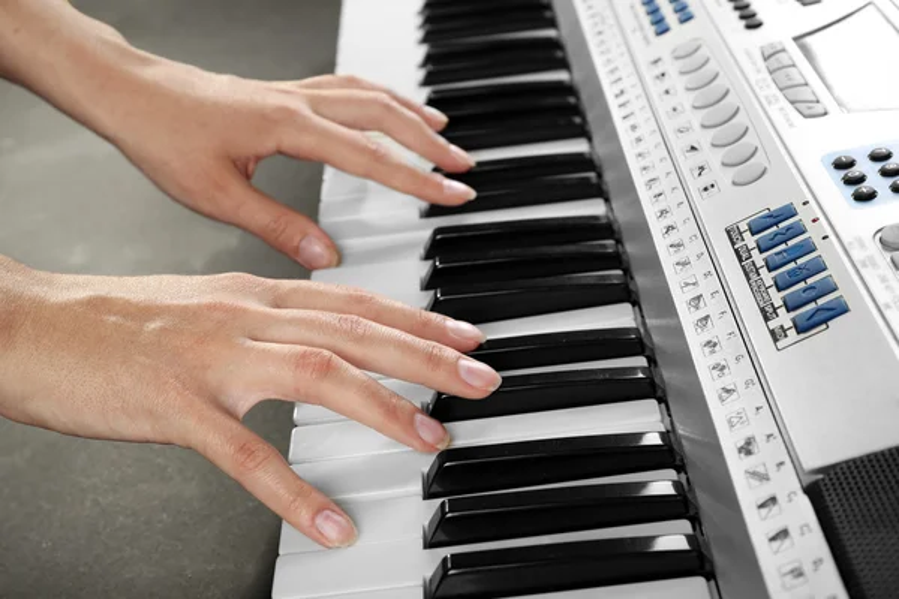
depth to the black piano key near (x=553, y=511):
18.2 inches
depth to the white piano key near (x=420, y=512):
18.5 inches
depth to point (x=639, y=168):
21.5 inches
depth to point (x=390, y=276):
22.1 inches
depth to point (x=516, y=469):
18.6 inches
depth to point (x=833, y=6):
21.2 inches
